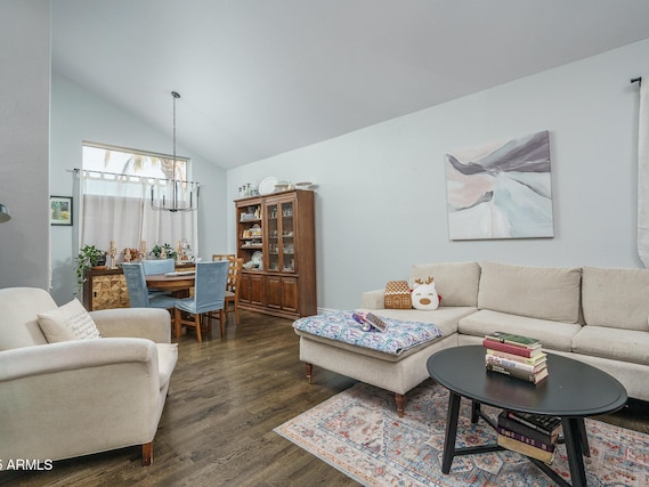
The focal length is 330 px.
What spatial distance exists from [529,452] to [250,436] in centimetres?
139

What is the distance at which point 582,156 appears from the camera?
2672 mm

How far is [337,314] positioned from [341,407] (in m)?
0.78

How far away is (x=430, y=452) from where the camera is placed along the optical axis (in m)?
1.66

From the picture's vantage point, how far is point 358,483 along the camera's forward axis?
4.84 feet

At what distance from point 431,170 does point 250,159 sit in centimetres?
329

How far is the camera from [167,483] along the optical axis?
4.95 ft

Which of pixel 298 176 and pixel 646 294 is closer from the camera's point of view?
pixel 646 294

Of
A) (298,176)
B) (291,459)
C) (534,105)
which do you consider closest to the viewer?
(291,459)

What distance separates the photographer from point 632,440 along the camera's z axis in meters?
1.68

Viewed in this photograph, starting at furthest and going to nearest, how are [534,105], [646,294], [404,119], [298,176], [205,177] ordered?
1. [205,177]
2. [298,176]
3. [404,119]
4. [534,105]
5. [646,294]

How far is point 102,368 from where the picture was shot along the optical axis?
1.51 metres

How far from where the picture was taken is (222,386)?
252 centimetres

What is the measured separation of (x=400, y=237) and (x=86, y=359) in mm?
3119

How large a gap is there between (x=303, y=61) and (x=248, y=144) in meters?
2.17

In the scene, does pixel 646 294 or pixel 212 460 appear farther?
pixel 646 294

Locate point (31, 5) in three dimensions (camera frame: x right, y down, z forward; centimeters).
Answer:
(-212, -173, 247)

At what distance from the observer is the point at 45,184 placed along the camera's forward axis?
2515 millimetres

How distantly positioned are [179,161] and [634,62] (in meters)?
5.98

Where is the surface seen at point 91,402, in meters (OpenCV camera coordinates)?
(-1.03, 0.71, 1.51)

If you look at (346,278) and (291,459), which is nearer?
(291,459)

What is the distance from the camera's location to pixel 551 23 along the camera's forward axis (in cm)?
239

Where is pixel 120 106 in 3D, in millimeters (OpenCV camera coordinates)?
(-3121, -2100, 5180)
